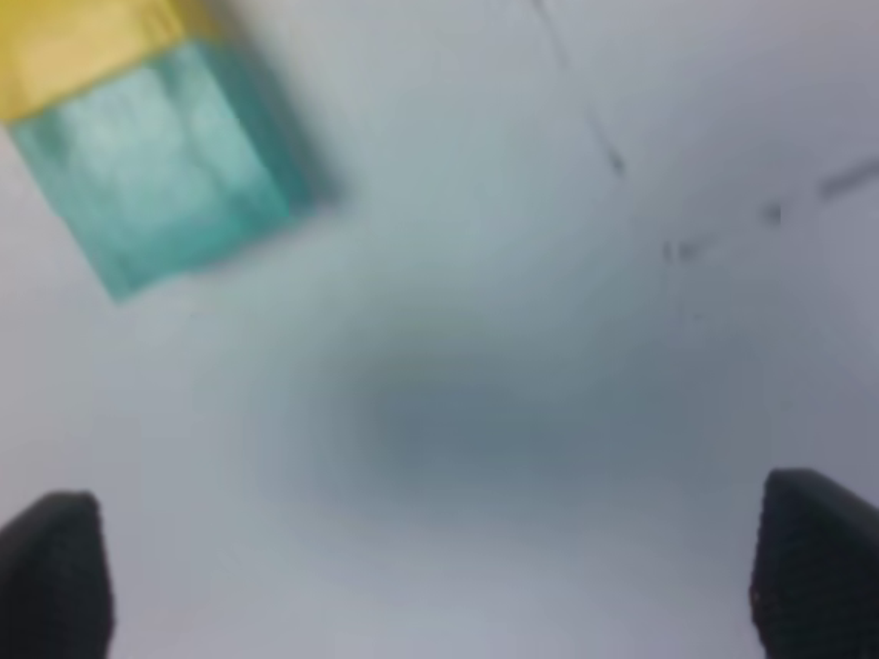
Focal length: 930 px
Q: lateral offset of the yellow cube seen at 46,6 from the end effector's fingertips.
Left: 0.060 m
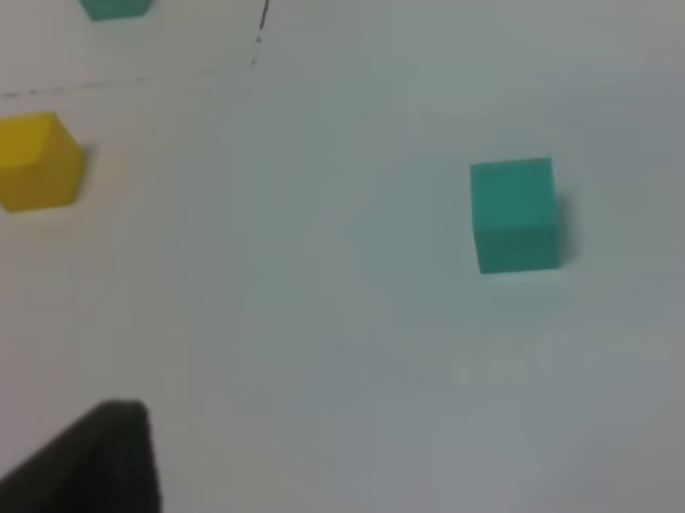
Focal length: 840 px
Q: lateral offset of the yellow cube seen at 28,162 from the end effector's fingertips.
Left: 0.201 m
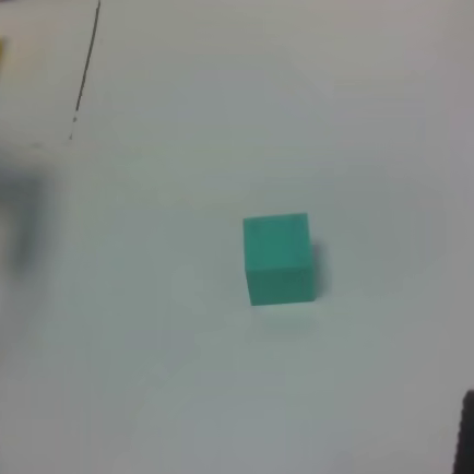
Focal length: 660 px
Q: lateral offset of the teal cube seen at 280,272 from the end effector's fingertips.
Right: 0.054 m
